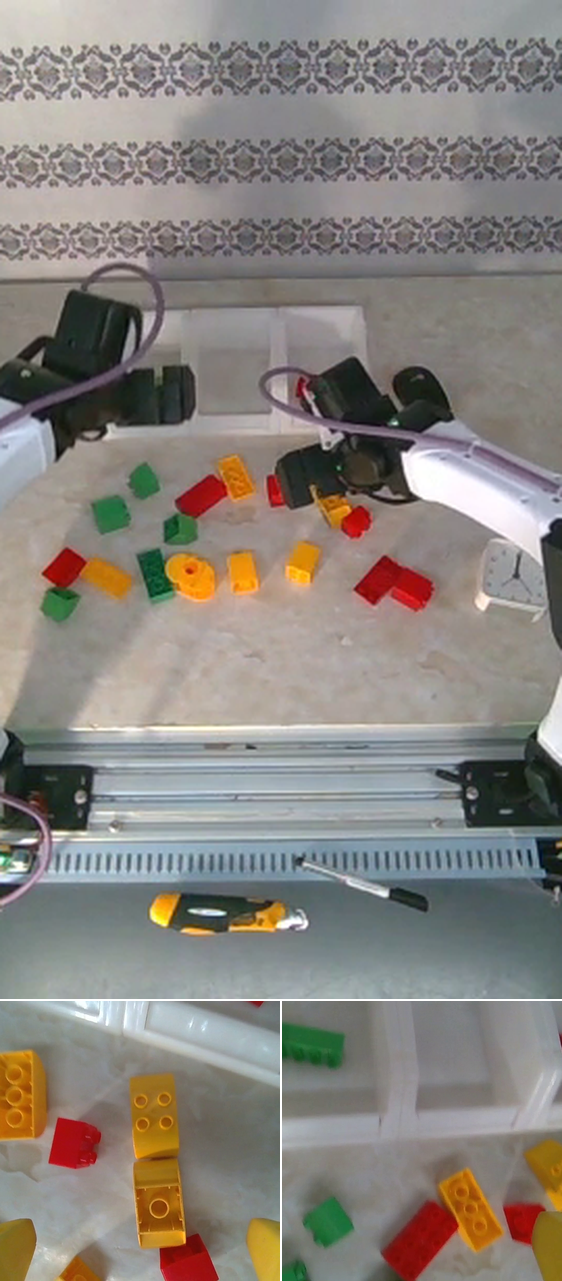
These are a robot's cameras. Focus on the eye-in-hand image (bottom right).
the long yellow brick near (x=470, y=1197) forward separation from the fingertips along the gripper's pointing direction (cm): 15
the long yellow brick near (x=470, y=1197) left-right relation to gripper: right
